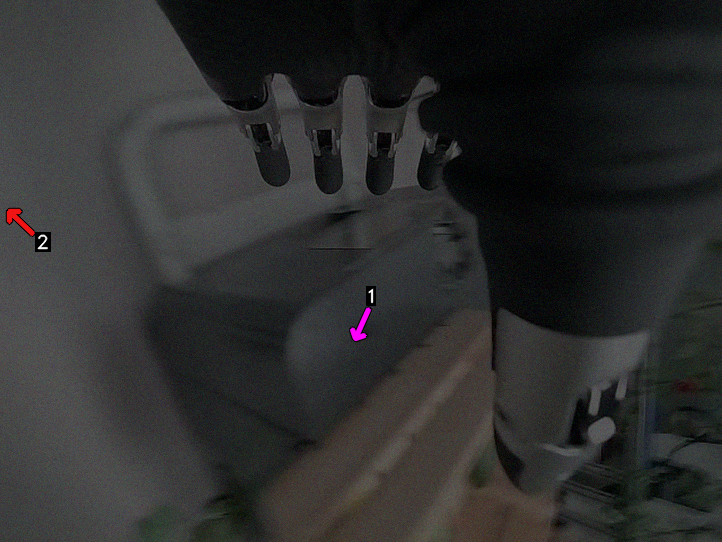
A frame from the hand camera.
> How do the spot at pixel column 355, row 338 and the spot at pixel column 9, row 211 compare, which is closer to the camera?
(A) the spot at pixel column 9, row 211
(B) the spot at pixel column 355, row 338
B
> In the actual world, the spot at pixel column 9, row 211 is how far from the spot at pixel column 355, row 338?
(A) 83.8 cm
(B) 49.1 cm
B
